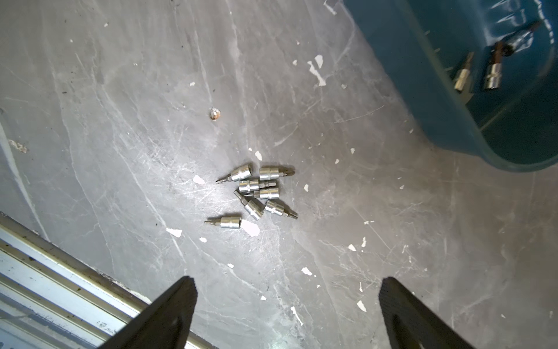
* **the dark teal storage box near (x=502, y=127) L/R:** Right
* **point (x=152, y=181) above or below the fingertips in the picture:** Above
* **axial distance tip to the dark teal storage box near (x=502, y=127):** 0.109 m
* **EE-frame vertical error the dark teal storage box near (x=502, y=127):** 0.046 m up
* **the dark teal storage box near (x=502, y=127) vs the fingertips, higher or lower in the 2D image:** Higher
